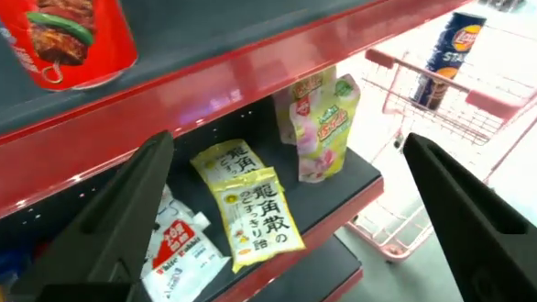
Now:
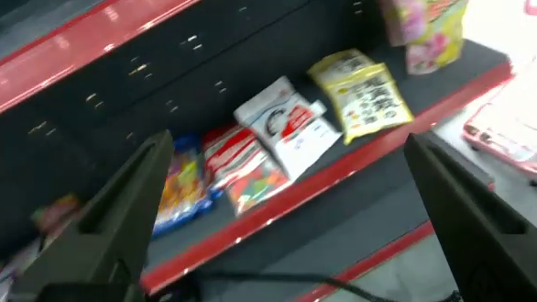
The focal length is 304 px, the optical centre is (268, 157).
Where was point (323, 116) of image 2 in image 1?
[207, 232]
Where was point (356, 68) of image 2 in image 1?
[245, 168]
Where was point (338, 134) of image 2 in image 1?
[225, 259]
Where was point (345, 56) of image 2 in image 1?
[234, 150]
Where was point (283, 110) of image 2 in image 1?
[158, 225]
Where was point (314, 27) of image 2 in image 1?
hidden
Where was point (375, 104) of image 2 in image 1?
[265, 222]
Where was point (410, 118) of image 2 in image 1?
[301, 244]
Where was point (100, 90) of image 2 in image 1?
out of view
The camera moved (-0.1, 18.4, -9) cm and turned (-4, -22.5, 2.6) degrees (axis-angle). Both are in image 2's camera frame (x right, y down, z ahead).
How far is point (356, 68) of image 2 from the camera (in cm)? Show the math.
Same point in image 1: (245, 168)
Lens distortion: small
Without the rotation = (245, 168) rotated by (4, 22.5, -2.6) degrees = (368, 145)
Shift in y = 145 - 68 = 77 px
Pixels from centre = 145 - 157 = -12 px
Depth = (focal length * move down - pixels from centre * move ahead) / shift = (304 * 18.4 - (-12) * (-9)) / 77 = (5593.6 - 108) / 77 = 5485.6 / 77 = 71.2 cm
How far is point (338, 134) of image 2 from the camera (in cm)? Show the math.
Same point in image 1: (225, 259)
Lens distortion: small
Without the rotation = (225, 259) rotated by (4, 22.5, -2.6) degrees = (350, 237)
Shift in y = 237 - 134 = 103 px
Pixels from centre = 237 - 157 = 80 px
Depth = (focal length * move down - pixels from centre * move ahead) / shift = (304 * 18.4 - 80 * (-9)) / 103 = (5593.6 - (-720)) / 103 = 6313.6 / 103 = 61.3 cm
